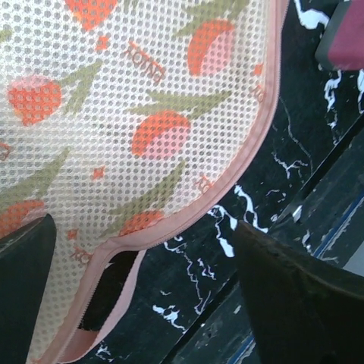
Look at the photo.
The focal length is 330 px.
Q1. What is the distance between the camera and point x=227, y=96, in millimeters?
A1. 162 mm.

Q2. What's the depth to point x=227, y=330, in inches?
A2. 10.8 in.

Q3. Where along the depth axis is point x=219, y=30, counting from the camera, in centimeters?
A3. 15.1 cm.

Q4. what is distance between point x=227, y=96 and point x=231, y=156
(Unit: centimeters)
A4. 3.0 cm.

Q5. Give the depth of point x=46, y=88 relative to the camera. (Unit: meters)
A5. 0.120 m.

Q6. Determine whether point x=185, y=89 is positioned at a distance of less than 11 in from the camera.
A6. Yes.

